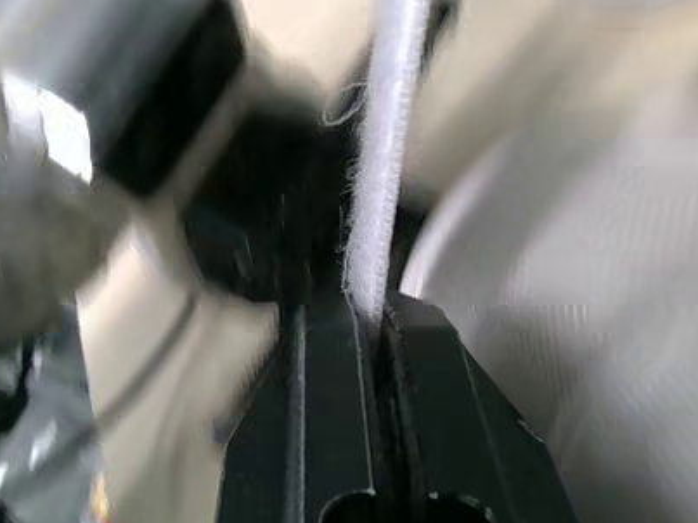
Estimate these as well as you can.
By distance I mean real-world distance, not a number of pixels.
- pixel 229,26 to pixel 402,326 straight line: 7.6 cm
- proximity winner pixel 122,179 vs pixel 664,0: Pixel 122,179
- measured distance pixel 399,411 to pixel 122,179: 8.3 cm
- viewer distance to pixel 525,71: 23.8 cm
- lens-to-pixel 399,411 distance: 6.9 cm
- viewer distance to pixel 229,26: 12.7 cm
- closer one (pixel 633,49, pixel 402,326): Pixel 402,326
